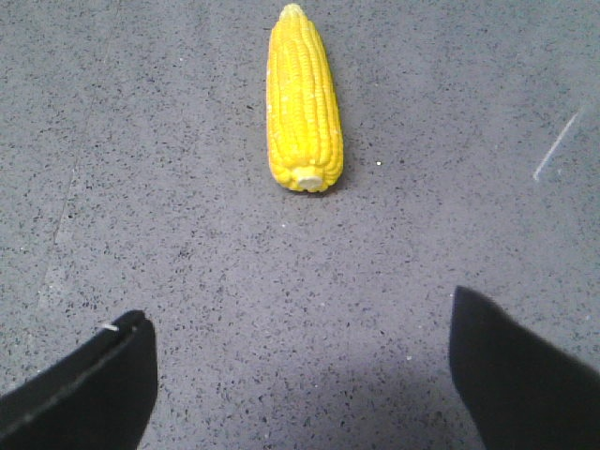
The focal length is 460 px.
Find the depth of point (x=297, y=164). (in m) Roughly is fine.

0.30 m.

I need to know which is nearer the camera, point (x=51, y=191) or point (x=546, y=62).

Point (x=51, y=191).

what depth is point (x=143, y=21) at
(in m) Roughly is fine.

0.42 m.

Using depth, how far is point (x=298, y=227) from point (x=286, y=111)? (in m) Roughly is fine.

0.08 m.

